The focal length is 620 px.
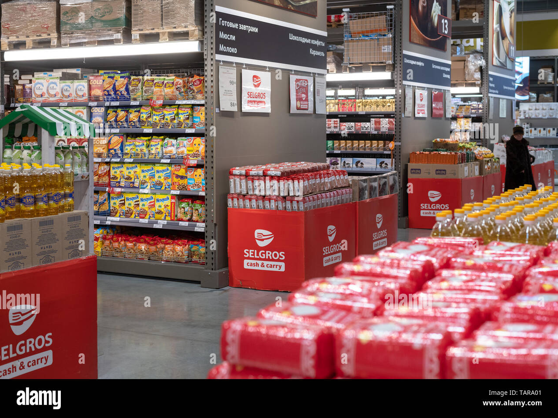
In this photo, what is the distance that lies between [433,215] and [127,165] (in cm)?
493

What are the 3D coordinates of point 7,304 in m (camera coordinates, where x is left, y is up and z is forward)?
(1.34, -0.47, 3.08)

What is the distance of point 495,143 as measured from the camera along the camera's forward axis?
12.7 meters

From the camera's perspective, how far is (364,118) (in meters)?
10.1

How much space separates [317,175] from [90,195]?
8.44 feet

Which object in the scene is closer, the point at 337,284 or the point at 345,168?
the point at 337,284

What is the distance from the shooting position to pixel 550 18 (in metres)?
17.5

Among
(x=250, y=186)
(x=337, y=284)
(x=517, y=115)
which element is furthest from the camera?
(x=517, y=115)

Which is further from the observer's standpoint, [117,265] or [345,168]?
[345,168]

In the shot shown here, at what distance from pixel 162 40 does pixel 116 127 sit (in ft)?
3.91

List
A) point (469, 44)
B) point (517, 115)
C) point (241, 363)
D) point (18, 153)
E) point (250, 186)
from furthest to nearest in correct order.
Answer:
point (517, 115), point (469, 44), point (250, 186), point (18, 153), point (241, 363)

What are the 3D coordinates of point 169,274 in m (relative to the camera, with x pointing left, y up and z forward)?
(1.13, -0.67, 6.41)

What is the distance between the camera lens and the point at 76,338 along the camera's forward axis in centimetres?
348

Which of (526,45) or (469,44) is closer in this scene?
(469,44)

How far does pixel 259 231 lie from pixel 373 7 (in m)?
5.28

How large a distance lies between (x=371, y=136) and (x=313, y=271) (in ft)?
15.3

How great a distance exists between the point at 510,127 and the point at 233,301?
10860mm

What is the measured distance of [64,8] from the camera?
6.58m

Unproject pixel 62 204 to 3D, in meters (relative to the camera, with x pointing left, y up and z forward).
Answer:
(1.22, 0.02, 3.52)

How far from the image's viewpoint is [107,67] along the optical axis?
7.75 meters

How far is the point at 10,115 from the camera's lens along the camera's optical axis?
3971 millimetres

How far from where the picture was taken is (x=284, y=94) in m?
6.86

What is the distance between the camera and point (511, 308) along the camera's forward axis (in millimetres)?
1550
